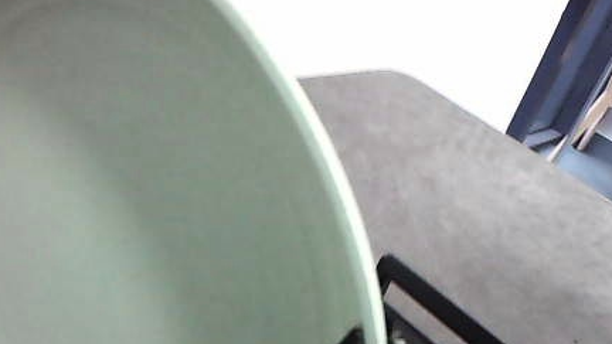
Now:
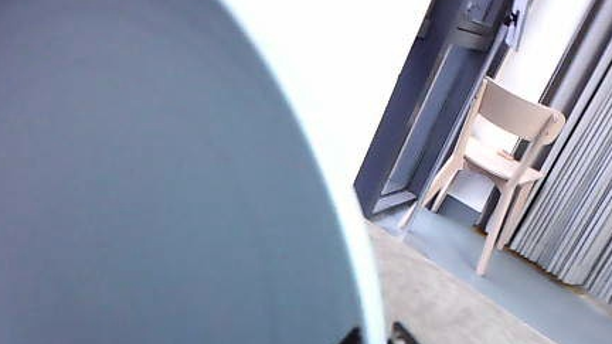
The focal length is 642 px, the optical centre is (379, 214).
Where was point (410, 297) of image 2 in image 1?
[588, 229]
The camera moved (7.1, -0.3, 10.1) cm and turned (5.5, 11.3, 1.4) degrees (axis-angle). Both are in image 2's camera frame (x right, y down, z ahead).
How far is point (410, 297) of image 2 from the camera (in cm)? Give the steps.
Match in image 1: (588, 229)
Lens distortion: small
Without the rotation = (588, 229) rotated by (-5.5, -11.3, -1.4) degrees = (457, 286)
Disparity in x = 457 - 410 = 47 px
Pixels from centre = 457 - 379 = 78 px
Depth = (focal length * move right - pixels from centre * move ahead) / disparity = (642 * 7.1 - 78 * 10.1) / 47 = (4558.2 - 787.8) / 47 = 3770.4 / 47 = 80.2 cm
